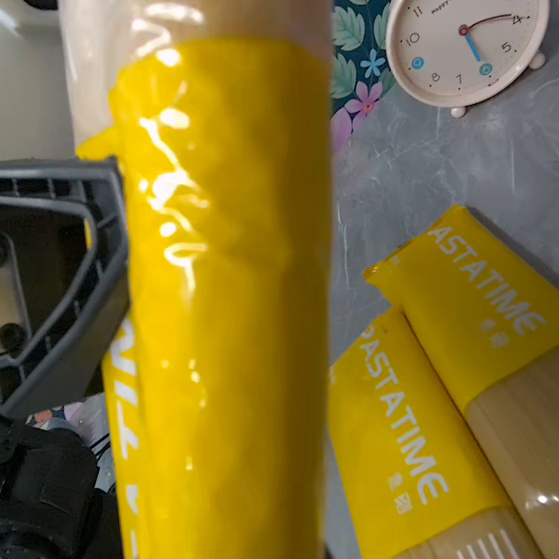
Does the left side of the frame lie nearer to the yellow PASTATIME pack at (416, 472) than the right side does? no
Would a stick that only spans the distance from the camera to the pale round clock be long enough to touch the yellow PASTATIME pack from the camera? yes
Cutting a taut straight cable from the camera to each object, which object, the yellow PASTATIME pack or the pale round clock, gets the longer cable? the pale round clock
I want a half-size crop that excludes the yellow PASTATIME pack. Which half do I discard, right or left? right
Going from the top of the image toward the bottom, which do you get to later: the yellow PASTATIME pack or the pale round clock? the yellow PASTATIME pack
